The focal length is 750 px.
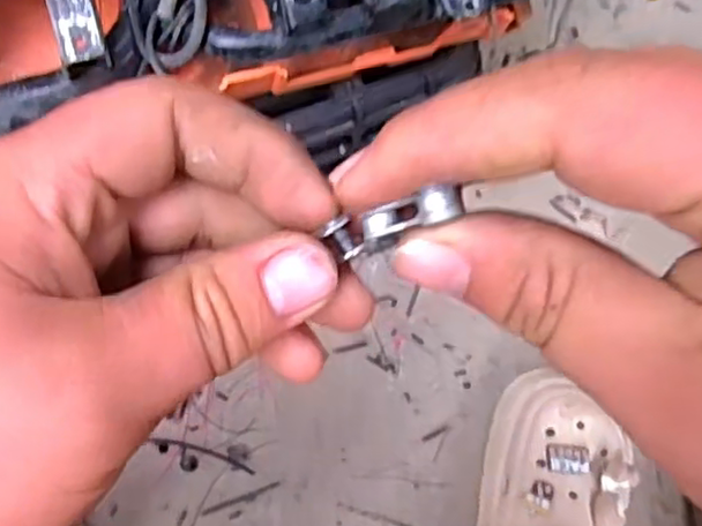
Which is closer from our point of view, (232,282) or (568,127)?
(568,127)

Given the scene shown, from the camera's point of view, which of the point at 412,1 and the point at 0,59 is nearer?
the point at 412,1

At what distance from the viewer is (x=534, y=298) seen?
0.150 metres

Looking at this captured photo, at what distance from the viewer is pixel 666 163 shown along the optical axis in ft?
0.402

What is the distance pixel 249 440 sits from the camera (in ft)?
2.220

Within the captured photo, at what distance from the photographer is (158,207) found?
16.6 cm

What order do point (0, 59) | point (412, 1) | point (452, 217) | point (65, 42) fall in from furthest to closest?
point (0, 59) → point (412, 1) → point (65, 42) → point (452, 217)

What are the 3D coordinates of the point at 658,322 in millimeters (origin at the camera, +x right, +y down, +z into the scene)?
(50, 10, 138)

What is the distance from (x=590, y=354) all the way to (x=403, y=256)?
0.124 feet

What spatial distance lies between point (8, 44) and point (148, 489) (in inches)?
15.88

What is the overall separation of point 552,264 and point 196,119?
7.5 cm

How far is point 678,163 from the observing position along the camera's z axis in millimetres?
122

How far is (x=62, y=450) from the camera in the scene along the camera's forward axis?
0.419 ft

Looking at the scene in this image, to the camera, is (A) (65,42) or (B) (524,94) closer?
(B) (524,94)

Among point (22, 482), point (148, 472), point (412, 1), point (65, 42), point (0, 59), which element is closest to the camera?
point (22, 482)

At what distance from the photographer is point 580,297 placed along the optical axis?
146 millimetres

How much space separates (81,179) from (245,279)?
39 millimetres

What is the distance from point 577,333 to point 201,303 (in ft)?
0.230

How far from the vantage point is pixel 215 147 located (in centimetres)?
15.5

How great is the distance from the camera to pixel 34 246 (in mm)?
132

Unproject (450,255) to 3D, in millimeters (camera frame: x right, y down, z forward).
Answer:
(19, -2, 154)

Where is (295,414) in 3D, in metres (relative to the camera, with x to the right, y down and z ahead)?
(-0.053, 0.136, 0.682)

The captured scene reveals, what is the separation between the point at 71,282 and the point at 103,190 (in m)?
0.019
